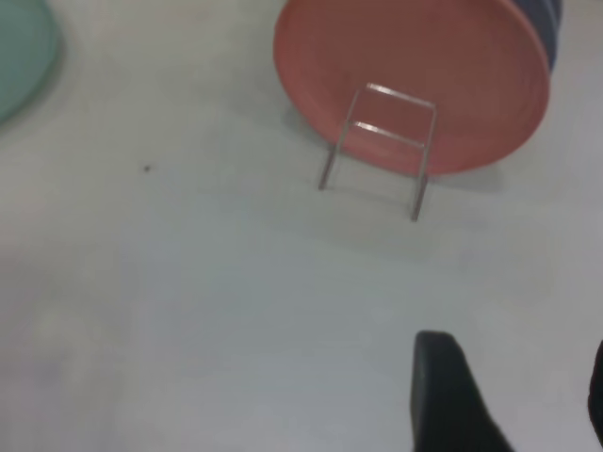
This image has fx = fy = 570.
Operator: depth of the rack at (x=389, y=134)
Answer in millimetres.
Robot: 489
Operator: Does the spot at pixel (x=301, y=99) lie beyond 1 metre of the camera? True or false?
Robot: false
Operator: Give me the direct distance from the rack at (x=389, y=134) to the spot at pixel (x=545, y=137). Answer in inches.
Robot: 5.9
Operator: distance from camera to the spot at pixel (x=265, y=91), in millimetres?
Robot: 543
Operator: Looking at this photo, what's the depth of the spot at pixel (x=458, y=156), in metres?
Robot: 0.469
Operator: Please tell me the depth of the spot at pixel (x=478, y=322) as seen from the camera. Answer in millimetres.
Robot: 448
